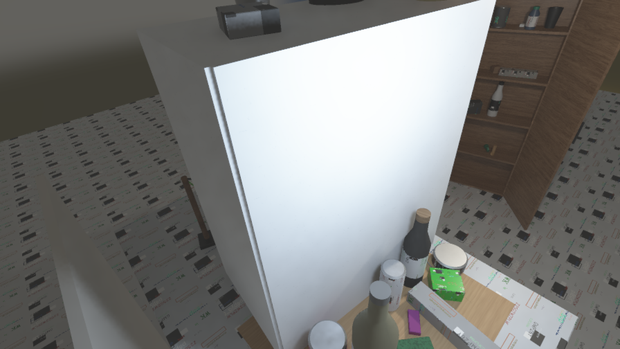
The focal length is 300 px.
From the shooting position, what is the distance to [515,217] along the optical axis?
2.10m

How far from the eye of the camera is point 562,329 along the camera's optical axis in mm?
661

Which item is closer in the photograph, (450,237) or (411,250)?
(411,250)

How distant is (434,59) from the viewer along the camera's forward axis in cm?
48.0

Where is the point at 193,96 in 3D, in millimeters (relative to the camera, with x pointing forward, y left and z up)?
(351, 135, 90)

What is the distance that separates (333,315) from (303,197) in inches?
14.81

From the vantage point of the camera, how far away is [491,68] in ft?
6.50

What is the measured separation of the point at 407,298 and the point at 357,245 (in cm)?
24.4

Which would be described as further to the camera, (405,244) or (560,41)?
(560,41)

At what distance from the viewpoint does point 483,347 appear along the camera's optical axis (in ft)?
1.99

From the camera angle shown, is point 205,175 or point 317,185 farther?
point 205,175

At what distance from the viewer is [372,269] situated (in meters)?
0.70

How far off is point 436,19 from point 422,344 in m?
0.60

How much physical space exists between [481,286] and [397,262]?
0.26 m

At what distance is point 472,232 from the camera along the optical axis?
2011 millimetres

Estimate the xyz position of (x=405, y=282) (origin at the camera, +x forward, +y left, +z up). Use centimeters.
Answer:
(75.8, -23.9, -26.9)

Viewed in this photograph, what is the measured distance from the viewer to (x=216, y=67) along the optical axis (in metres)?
0.28
